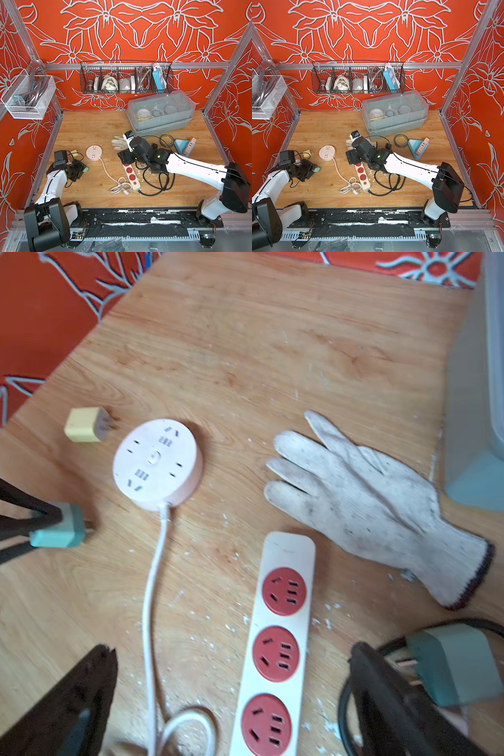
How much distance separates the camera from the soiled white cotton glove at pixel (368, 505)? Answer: Roughly 0.272 meters.
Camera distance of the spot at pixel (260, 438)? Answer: Roughly 0.341 meters.
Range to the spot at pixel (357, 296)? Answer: Roughly 0.414 meters.
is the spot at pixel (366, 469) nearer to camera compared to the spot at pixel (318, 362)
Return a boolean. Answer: True
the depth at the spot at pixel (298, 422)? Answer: Roughly 0.343 meters.
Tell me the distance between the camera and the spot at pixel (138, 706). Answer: Roughly 0.249 meters.
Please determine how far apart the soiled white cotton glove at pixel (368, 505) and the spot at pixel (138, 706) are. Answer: Roughly 0.269 meters.
